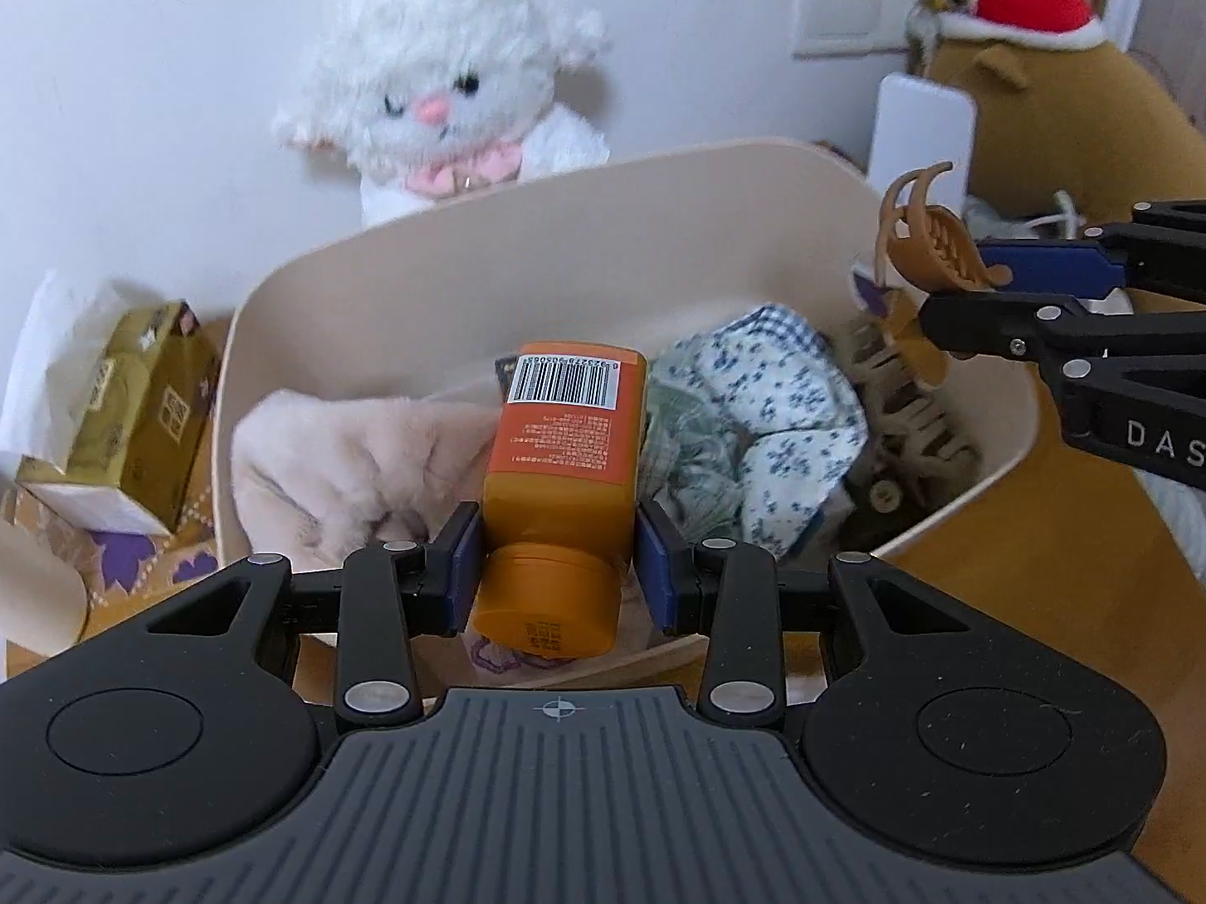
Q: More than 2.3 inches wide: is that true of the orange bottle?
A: nope
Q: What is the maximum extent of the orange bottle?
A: 2.9 inches
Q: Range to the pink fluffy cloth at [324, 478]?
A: 7.1 inches
